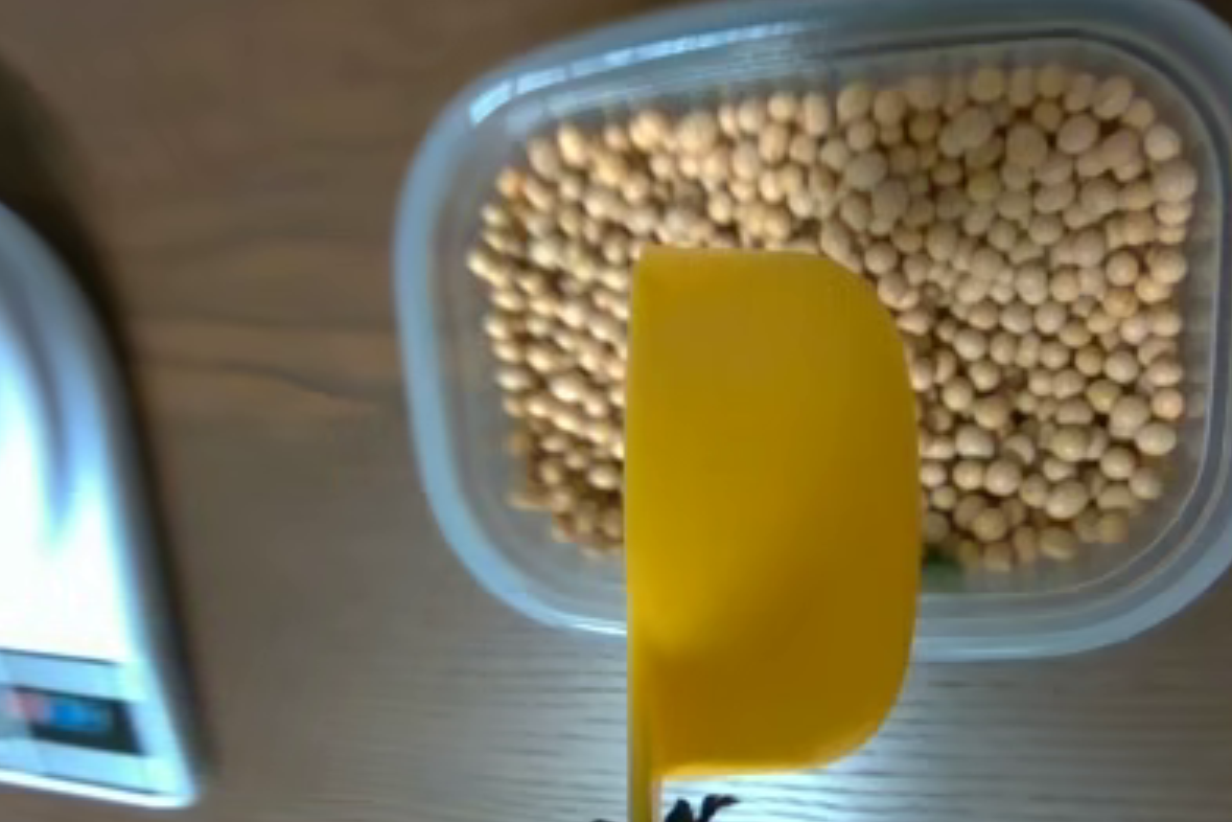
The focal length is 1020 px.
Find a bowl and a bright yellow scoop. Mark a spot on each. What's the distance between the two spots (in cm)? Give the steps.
Bowl: at (735, 48), depth: about 17.8 cm
Bright yellow scoop: at (769, 396), depth: about 10.2 cm
Difference across the image: about 7.3 cm
Depth difference = 17.8 - 10.2 = 7.6 cm
Distance = sqrt(difference across the image^2 + depth difference^2) = sqrt(7.3^2 + 7.6^2) = 10.5 cm
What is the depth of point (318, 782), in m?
0.35
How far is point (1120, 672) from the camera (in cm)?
25.2
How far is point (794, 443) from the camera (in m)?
0.10
